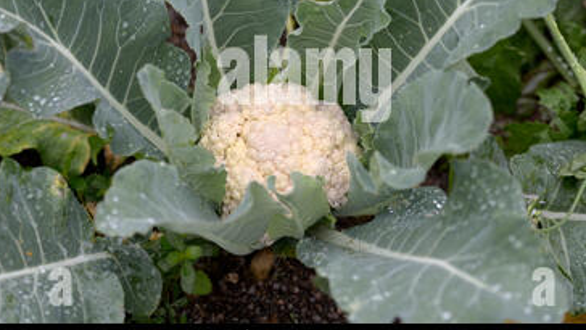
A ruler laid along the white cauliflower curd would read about 15 cm.
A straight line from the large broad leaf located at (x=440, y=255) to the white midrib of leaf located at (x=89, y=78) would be 38 cm long.
